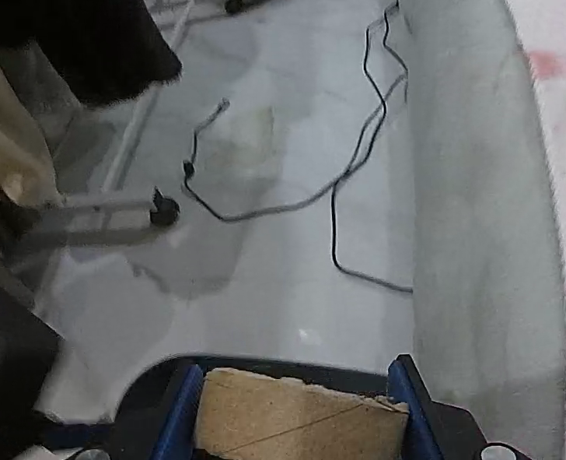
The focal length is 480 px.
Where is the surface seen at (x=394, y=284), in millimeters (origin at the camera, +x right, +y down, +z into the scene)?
(147, 72, 618)

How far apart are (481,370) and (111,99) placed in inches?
18.92

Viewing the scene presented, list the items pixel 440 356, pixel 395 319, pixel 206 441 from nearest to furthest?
pixel 206 441, pixel 440 356, pixel 395 319

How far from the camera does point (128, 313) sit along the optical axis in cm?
68.4

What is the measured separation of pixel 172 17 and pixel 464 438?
4.092 feet

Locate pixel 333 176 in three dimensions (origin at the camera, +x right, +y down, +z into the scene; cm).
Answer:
(8.0, -8.4, 74.7)

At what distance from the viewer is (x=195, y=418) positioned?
0.102 m

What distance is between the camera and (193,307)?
0.668 m

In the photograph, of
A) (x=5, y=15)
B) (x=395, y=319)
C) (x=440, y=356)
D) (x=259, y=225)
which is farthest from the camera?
(x=259, y=225)

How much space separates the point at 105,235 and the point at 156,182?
0.130m

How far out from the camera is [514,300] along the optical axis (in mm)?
161

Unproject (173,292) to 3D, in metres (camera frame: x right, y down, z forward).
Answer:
(-0.161, 0.091, 0.689)

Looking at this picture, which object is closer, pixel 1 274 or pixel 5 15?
pixel 5 15

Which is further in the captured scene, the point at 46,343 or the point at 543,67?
the point at 543,67

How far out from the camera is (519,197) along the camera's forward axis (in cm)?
17.8

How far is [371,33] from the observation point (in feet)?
3.126

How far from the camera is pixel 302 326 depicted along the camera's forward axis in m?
0.616

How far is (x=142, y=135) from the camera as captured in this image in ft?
3.001

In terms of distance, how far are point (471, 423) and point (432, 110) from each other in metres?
0.279

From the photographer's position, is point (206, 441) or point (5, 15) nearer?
point (206, 441)

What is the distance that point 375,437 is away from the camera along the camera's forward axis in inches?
3.41

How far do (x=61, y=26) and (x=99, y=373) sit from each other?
18.52 inches

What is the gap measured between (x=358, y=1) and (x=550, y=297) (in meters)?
1.061
